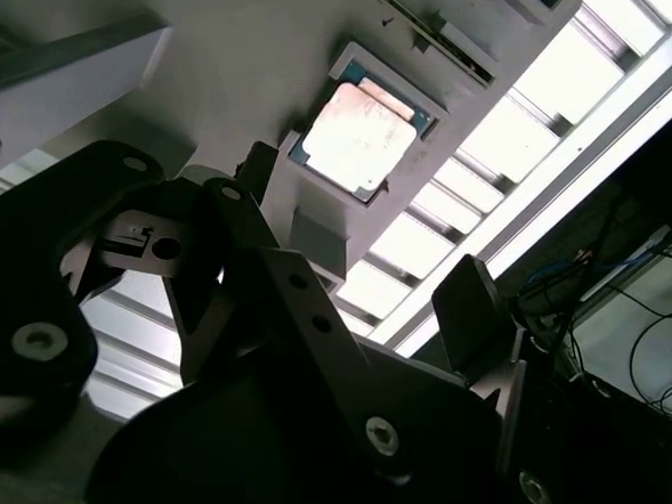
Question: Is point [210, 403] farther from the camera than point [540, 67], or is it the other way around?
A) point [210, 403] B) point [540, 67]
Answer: B) point [540, 67]

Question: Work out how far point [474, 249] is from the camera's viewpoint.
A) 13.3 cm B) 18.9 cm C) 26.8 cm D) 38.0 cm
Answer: C) 26.8 cm

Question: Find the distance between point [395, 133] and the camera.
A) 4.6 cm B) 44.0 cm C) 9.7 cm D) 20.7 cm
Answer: D) 20.7 cm

